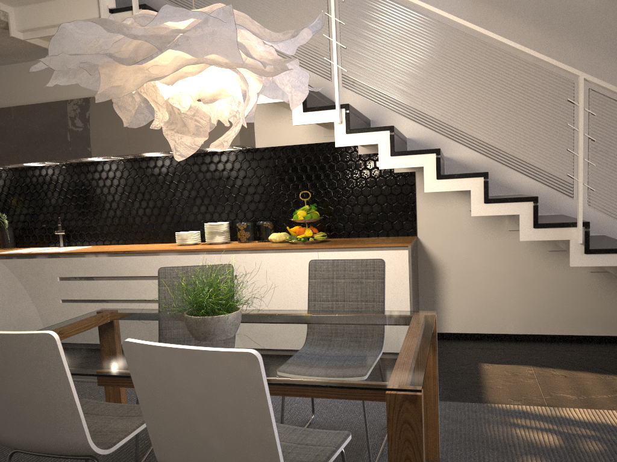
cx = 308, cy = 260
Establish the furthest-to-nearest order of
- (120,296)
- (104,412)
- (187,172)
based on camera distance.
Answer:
(187,172) → (120,296) → (104,412)

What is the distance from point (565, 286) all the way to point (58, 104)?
4620 millimetres

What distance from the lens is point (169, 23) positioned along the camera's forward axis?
199cm

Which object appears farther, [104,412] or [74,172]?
[74,172]

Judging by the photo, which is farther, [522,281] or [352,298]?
[522,281]

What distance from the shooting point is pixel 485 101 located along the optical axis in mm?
3303

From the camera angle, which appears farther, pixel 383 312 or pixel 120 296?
pixel 120 296

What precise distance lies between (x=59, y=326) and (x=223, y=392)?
1566 millimetres

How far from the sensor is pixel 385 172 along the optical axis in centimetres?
444

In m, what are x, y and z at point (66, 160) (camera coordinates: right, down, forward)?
(-2.22, -0.92, 4.90)

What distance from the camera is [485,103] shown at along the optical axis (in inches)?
130

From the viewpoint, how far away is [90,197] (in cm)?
525

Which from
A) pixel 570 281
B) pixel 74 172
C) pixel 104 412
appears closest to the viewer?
pixel 104 412

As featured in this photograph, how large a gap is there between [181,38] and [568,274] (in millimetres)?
3611

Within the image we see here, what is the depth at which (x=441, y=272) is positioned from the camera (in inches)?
175

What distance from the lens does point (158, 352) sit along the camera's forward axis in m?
1.37

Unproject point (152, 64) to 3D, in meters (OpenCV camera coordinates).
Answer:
(-0.54, -0.68, 1.85)

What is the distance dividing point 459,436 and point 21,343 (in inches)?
82.4

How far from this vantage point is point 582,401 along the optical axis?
3.10 metres

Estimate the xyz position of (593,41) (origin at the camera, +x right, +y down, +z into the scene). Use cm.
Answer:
(210, -162, 393)

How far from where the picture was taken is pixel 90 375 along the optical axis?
180cm

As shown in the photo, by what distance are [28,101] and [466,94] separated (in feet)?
14.1

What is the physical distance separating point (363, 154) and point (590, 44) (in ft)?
6.07
